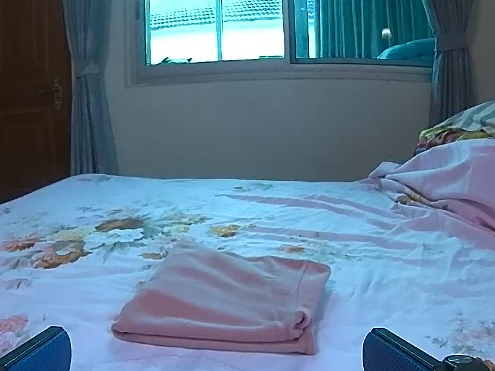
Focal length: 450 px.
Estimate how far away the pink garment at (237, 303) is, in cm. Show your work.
Physical size ≈ 24.0 cm
Edge pixels: (136, 290), (319, 314)
Size in the image = √((319 - 136)² + (314 - 290)²) = 185 px
Depth = focal length × physical size / size in the image = 450 × 24.0 / 185 = 58.4 cm
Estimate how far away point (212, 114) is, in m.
2.081
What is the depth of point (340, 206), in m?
1.054
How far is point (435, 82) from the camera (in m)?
1.686
